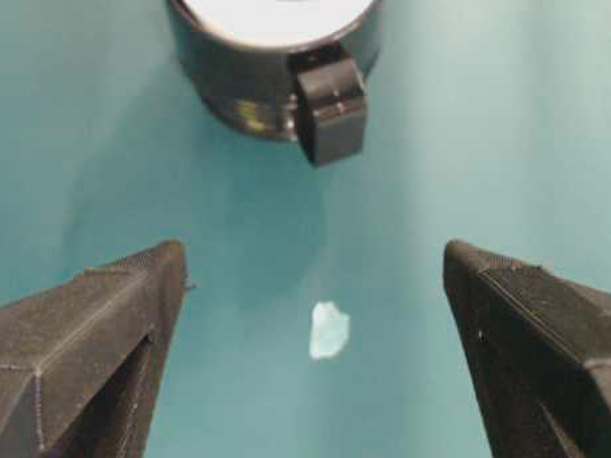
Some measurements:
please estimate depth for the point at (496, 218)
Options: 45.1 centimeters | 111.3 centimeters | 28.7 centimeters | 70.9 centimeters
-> 28.7 centimeters
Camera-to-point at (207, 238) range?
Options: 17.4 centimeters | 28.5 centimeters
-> 28.5 centimeters
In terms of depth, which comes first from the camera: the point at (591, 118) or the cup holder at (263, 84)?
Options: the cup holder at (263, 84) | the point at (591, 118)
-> the cup holder at (263, 84)
